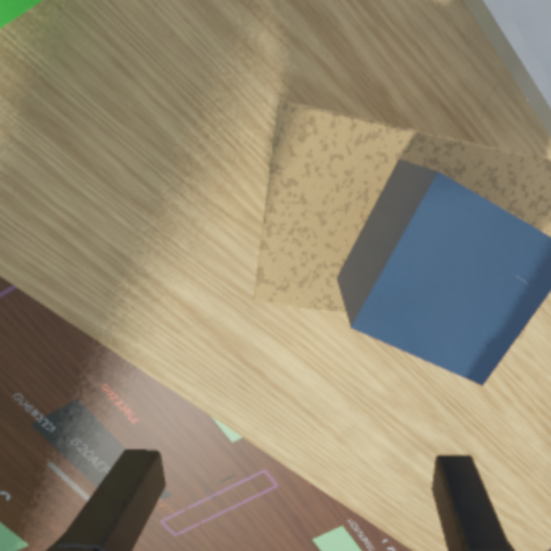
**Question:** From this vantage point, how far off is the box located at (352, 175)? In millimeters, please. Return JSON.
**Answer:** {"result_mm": 138}

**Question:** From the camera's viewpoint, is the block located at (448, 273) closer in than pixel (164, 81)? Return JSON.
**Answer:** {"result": true}

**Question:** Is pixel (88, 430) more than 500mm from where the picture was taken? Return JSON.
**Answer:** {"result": false}

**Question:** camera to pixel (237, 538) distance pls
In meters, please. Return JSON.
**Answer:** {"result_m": 0.267}

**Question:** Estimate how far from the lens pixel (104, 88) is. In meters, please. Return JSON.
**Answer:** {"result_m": 0.195}

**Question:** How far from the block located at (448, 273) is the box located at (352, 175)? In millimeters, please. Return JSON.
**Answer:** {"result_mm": 48}

